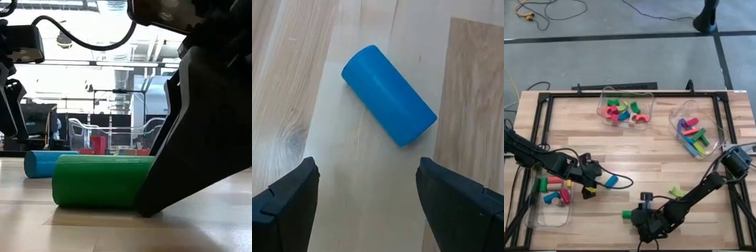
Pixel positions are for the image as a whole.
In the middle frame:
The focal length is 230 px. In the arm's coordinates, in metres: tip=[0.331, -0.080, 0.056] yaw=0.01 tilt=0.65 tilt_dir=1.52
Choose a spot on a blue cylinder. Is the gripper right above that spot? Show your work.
Blue cylinder: pixel (389, 95)
Where the gripper would land: (358, 178)
Offset right in the picture: about 0.016 m
Offset up in the picture: about 0.046 m
Picture right, in the arm's axes = (cos(yaw), sin(yaw)) = (cos(0.01), sin(0.01)) = (1.000, 0.010)
Picture up, in the arm's axes = (-sin(yaw), cos(yaw)) = (-0.010, 1.000)
Move = offset right * picture right + offset up * picture up = 0.016 * (1.000, 0.010) + 0.046 * (-0.010, 1.000) = (0.016, 0.046) m
New position = tip + move = (0.331, -0.080) + (0.016, 0.046) = (0.347, -0.034) m
Length of the move = sqrt(0.016^2 + 0.046^2) = 0.049 m
Lined up (within 0.02 m)? 0.049 >= 0.02, so no
